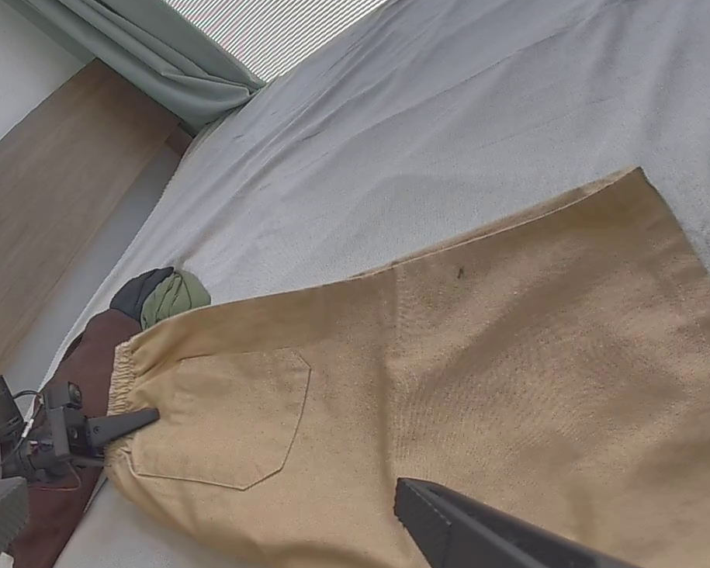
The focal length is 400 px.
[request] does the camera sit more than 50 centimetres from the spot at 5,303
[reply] Yes.
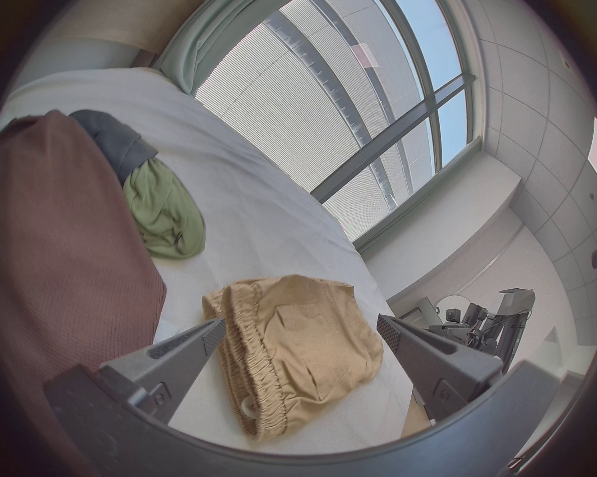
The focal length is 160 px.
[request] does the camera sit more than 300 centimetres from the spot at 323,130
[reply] No.
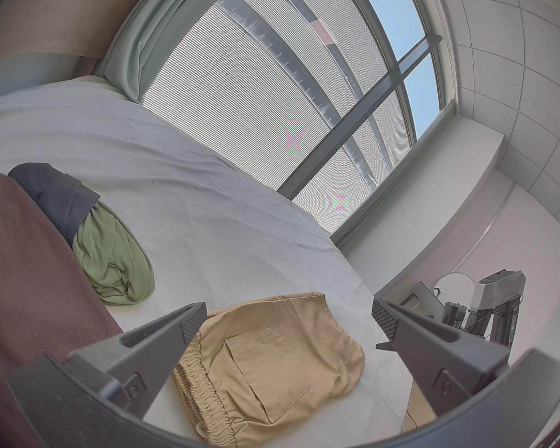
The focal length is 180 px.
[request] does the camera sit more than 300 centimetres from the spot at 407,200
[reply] No.
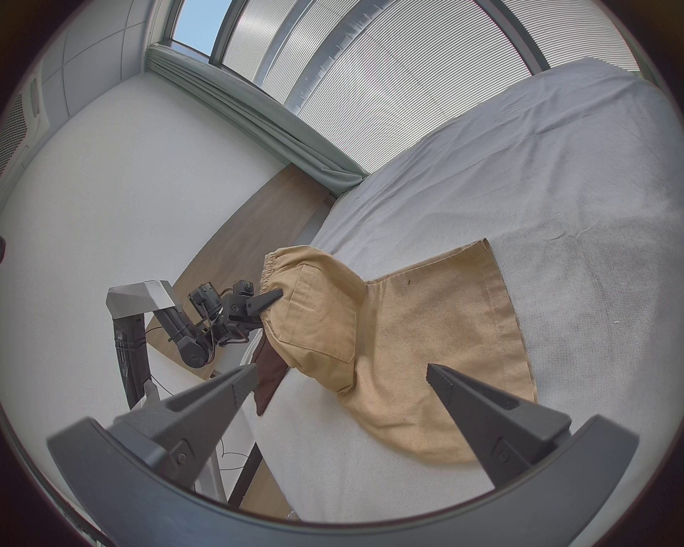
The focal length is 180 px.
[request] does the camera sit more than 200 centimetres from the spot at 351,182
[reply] No.
